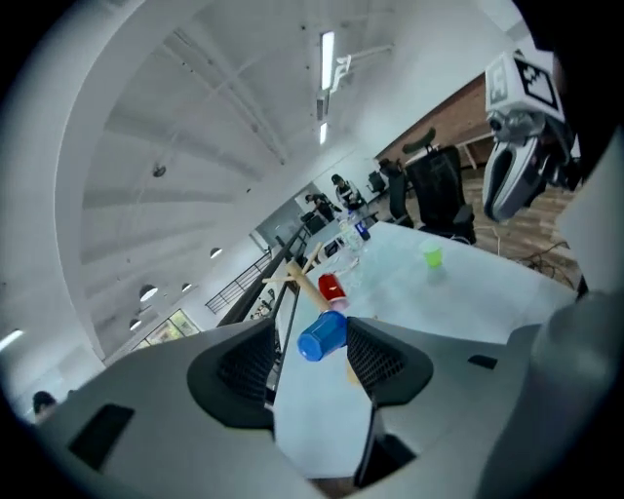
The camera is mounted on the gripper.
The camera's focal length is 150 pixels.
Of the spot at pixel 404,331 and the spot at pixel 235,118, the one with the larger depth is the spot at pixel 235,118.
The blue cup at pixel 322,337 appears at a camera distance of 0.09 meters.
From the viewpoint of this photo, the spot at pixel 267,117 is 2.72 meters away.
